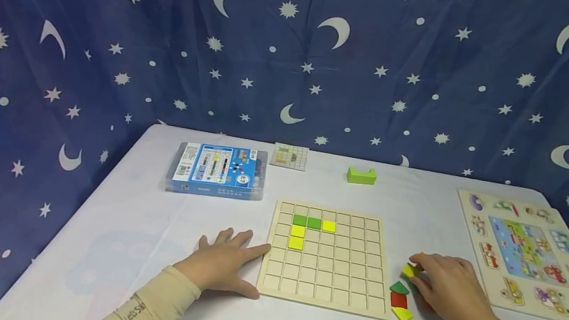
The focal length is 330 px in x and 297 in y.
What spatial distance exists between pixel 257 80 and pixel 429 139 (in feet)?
1.440

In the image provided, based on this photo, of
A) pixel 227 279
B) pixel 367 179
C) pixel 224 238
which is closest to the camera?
pixel 227 279

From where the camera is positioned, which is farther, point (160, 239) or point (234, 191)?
point (234, 191)

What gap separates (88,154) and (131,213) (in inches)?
6.13

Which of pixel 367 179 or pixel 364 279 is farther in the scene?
pixel 367 179

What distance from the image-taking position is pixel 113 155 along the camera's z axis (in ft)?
2.414

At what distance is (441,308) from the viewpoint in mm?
504

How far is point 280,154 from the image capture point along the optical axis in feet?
2.721

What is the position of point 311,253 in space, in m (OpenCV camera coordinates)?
(0.049, 0.189, 0.624)

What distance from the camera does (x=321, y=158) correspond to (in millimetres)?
841

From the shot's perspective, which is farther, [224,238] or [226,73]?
[226,73]

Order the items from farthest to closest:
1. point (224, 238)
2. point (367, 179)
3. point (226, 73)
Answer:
point (367, 179) > point (226, 73) > point (224, 238)

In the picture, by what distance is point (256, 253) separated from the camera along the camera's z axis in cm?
58.4

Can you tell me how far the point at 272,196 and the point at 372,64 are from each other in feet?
1.201

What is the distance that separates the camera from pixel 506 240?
0.713 metres

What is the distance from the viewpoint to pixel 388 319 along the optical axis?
1.817ft

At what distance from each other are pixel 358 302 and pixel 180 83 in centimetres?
60.4

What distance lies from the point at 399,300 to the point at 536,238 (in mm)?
378

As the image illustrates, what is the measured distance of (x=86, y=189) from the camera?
654 millimetres

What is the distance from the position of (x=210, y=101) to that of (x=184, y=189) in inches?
9.51

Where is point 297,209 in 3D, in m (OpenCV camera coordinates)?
(0.025, 0.114, 0.700)

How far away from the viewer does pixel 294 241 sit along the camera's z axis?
637 mm

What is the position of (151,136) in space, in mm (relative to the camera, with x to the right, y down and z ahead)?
(-331, -64, 814)
